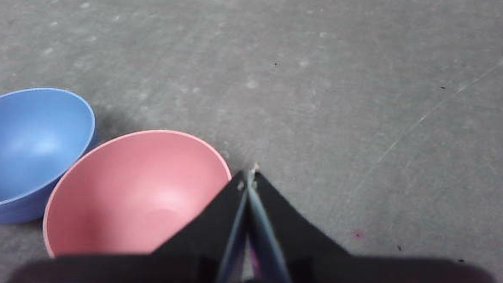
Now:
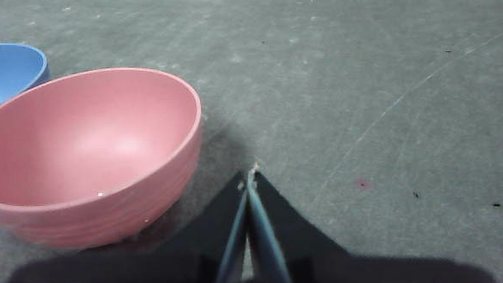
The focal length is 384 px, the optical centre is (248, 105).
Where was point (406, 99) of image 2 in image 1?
[401, 144]
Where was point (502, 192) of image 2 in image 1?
[467, 249]
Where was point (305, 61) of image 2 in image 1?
[314, 92]
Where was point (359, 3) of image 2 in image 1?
[366, 17]
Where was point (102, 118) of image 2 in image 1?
[144, 169]
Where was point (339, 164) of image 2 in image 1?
[340, 213]
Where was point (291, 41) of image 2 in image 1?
[301, 64]
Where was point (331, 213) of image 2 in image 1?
hidden
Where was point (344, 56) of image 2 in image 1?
[349, 88]
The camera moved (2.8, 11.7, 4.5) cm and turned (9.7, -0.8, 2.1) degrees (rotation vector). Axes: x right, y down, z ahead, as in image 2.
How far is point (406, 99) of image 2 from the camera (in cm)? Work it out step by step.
Match in image 1: (401, 144)
Lens distortion: small
With the camera's turn undone = (401, 144) rotated by (-9.7, 0.8, -2.1) degrees = (415, 206)
Shift in y = 206 − 99 = 107 px
Pixels from centre = 206 − 105 = 101 px
Depth = (focal length × move down − pixels from centre × move ahead) / shift = (384 × 11.7 − 101 × 4.5) / 107 = (4492.8 − 454.5) / 107 = 4038.3 / 107 = 37.7 cm
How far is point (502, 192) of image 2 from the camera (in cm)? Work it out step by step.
Match in image 1: (467, 249)
Lens distortion: small
With the camera's turn undone = (467, 249) rotated by (-9.7, 0.8, -2.1) degrees = (500, 321)
Shift in y = 321 − 192 = 129 px
Pixels from centre = 321 − 105 = 216 px
Depth = (focal length × move down − pixels from centre × move ahead) / shift = (384 × 11.7 − 216 × 4.5) / 129 = (4492.8 − 972) / 129 = 3520.8 / 129 = 27.3 cm
